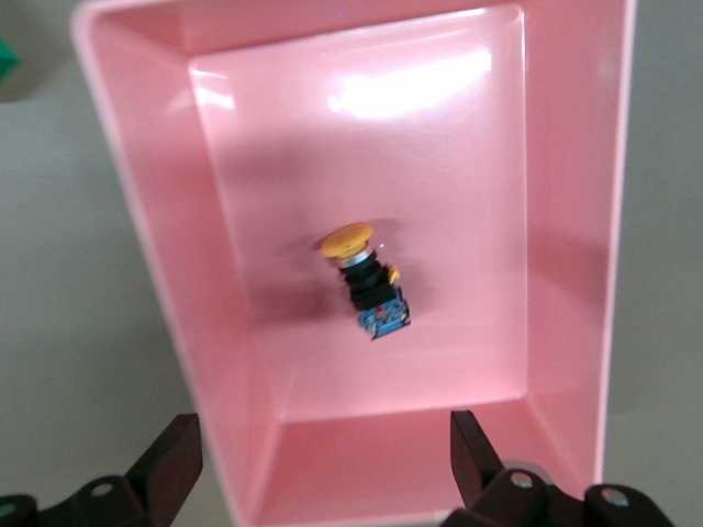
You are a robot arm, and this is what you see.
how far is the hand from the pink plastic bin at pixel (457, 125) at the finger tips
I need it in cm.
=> 21.5 centimeters
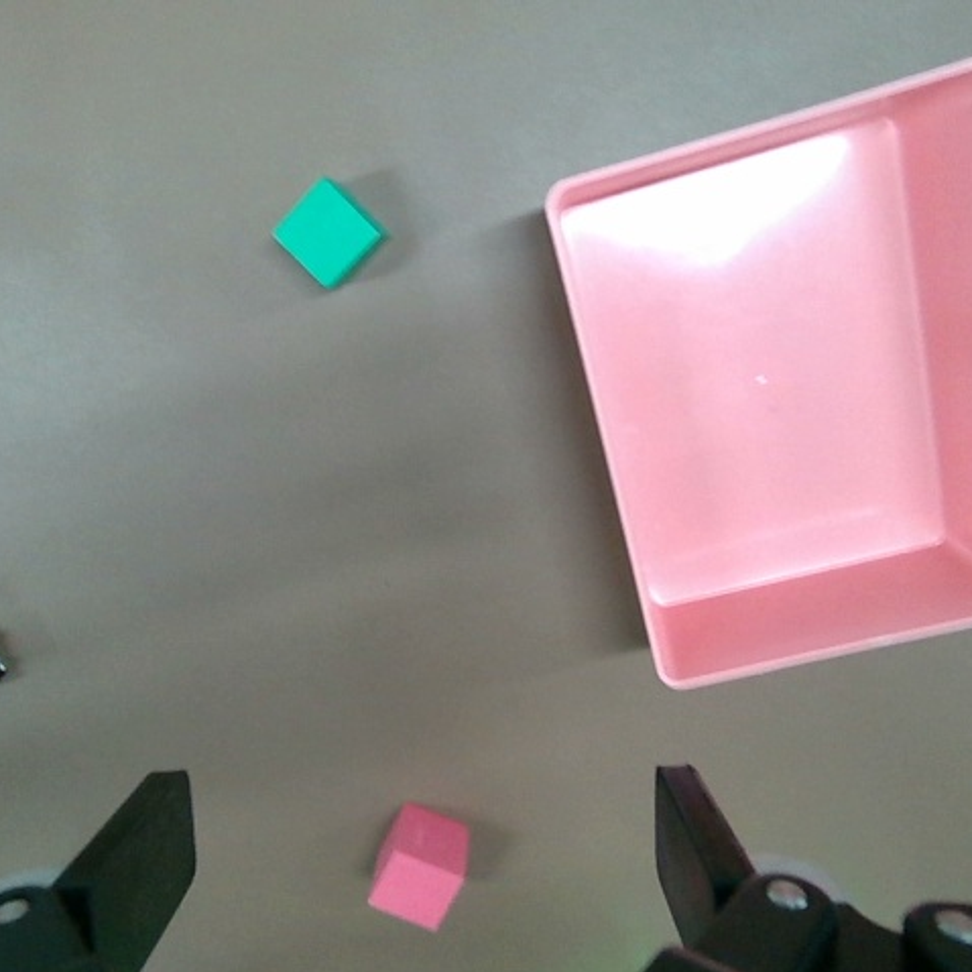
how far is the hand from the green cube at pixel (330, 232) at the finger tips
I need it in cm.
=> 40.2 centimeters
